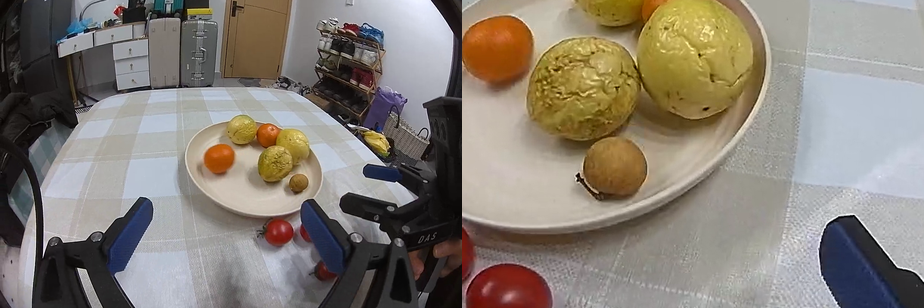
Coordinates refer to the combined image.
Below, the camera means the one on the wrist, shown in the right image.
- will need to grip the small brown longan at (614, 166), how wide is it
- 2.7 cm
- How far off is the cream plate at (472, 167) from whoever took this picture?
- Roughly 22.6 cm from the viewpoint.
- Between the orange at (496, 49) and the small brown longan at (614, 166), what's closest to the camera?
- The nearer one is the small brown longan.
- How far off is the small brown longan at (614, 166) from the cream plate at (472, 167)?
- It's about 8.4 cm.
